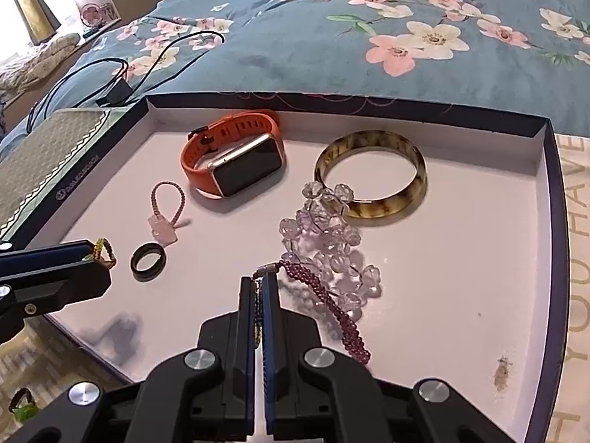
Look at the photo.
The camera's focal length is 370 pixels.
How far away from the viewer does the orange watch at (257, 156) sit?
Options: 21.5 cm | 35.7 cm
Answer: 21.5 cm
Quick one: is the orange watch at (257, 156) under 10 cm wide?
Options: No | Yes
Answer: Yes
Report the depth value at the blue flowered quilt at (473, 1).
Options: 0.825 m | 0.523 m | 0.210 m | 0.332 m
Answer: 0.523 m
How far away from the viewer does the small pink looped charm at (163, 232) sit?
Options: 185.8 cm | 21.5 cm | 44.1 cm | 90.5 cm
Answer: 21.5 cm
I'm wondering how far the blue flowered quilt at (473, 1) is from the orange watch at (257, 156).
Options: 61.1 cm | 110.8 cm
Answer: 61.1 cm
